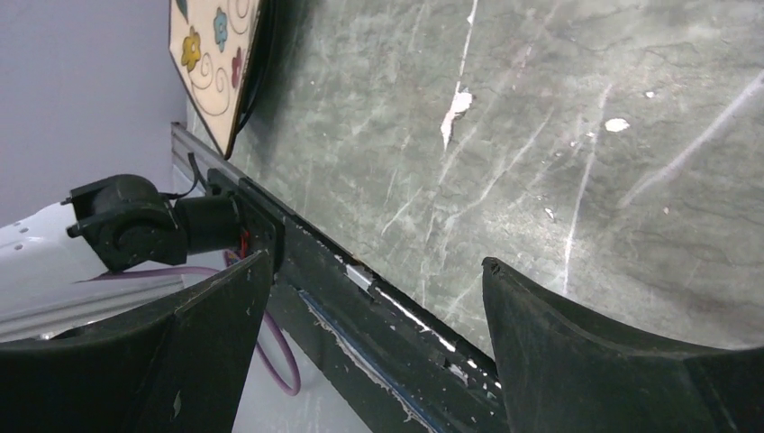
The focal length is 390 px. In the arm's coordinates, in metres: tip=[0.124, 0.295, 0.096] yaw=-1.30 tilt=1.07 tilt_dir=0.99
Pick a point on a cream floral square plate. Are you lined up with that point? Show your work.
Cream floral square plate: pixel (213, 24)
Spot straight below the gripper: (503, 235)
Gap right in the image ≈ -0.307 m
Gap up in the image ≈ 0.168 m
Image right, in the arm's axes = (cos(yaw), sin(yaw)) = (cos(-1.30), sin(-1.30)) = (0.267, -0.964)
Image up, in the arm's axes = (-sin(yaw), cos(yaw)) = (0.964, 0.267)
Move = gap right × image right + gap up × image up = -0.307 × (0.267, -0.964) + 0.168 × (0.964, 0.267) = (0.080, 0.341) m
Goal = tip + move = (0.124, 0.295) + (0.080, 0.341) = (0.204, 0.636) m
Length of the move = √(0.080² + 0.341²) = 0.350 m
Lined up (within 0.02 m)? 0.350 ≥ 0.02, so no
